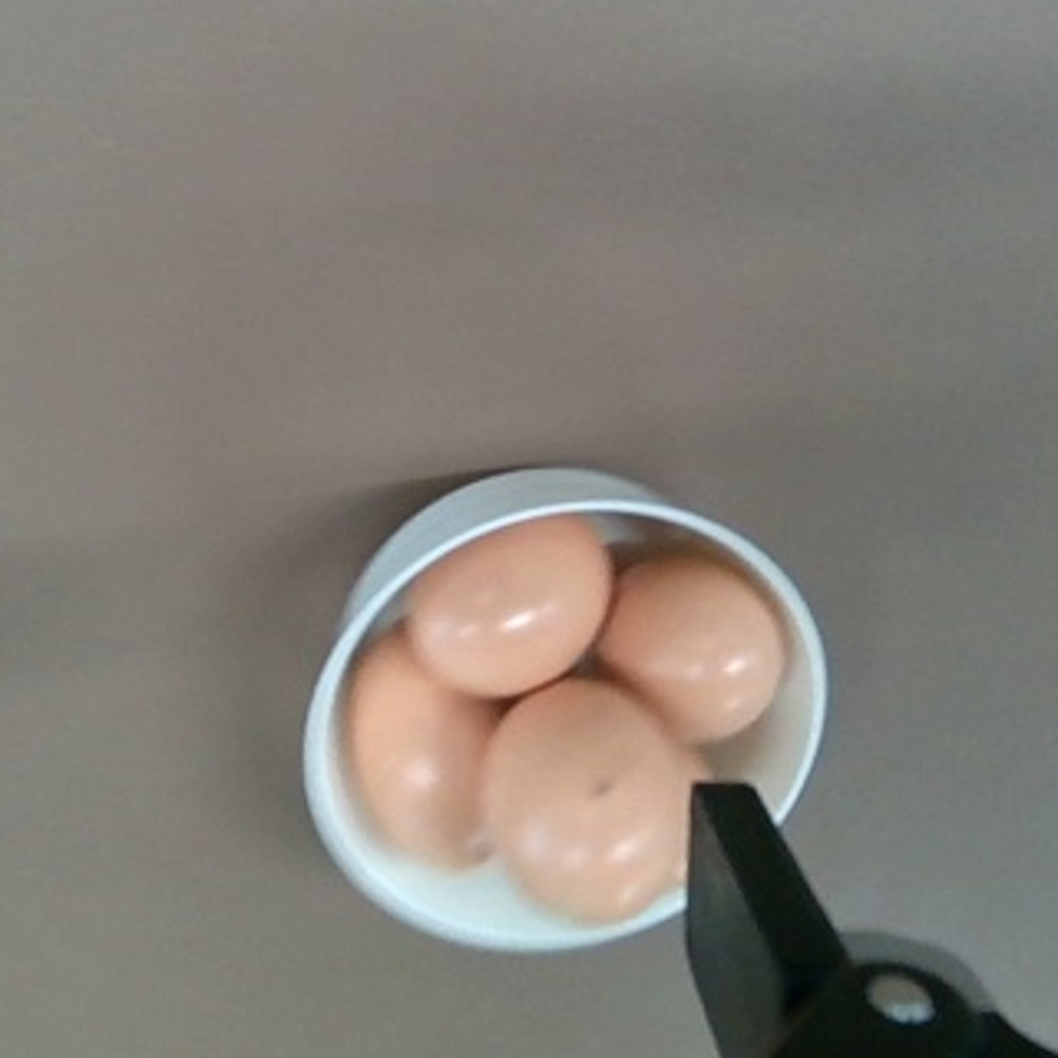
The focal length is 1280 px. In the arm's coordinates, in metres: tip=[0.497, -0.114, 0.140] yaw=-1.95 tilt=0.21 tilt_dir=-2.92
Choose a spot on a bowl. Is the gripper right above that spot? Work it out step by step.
Bowl: at (477, 907)
Where the gripper would land: (280, 421)
Error right in the picture ≈ 0.041 m
Error up in the picture ≈ -0.111 m
Picture right, in the arm's axes = (cos(yaw), sin(yaw)) = (cos(-1.95), sin(-1.95)) = (-0.370, -0.929)
Picture up, in the arm's axes = (-sin(yaw), cos(yaw)) = (0.929, -0.370)
Move = error right × picture right + error up × picture up = 0.041 × (-0.370, -0.929) + (-0.111) × (0.929, -0.370) = (-0.118, 0.003) m
New position = tip + move = (0.497, -0.114) + (-0.118, 0.003) = (0.379, -0.111) m
Distance to move = √((-0.118)² + 0.003²) = 0.118 m
Lined up (within 0.02 m)? 0.118 ≥ 0.02, so no
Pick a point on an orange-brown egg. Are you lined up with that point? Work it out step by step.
Orange-brown egg: at (507, 610)
Where the gripper would land: (280, 421)
Error right in the picture ≈ 0.046 m
Error up in the picture ≈ -0.030 m
Picture right, in the arm's axes = (cos(yaw), sin(yaw)) = (cos(-1.95), sin(-1.95)) = (-0.370, -0.929)
Picture up, in the arm's axes = (-sin(yaw), cos(yaw)) = (0.929, -0.370)
Move = error right × picture right + error up × picture up = 0.046 × (-0.370, -0.929) + (-0.030) × (0.929, -0.370) = (-0.045, -0.032) m
New position = tip + move = (0.497, -0.114) + (-0.045, -0.032) = (0.452, -0.146) m
Distance to move = √((-0.045)² + (-0.032)²) = 0.055 m
Lined up (within 0.02 m)? 0.055 ≥ 0.02, so no
